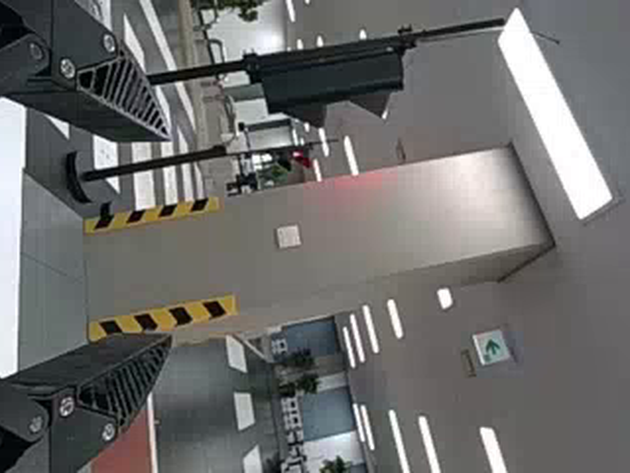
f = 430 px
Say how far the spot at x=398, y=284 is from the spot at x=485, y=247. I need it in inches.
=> I'd say 22.5 inches.
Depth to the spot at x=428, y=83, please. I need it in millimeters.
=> The camera is 3895 millimeters from the spot at x=428, y=83.
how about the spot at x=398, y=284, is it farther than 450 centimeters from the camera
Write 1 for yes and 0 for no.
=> 0
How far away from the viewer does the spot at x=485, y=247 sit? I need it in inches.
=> 97.9 inches.
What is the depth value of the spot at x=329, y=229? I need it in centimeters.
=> It's 253.6 centimeters away.
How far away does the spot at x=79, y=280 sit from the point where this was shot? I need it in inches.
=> Looks like 92.5 inches.
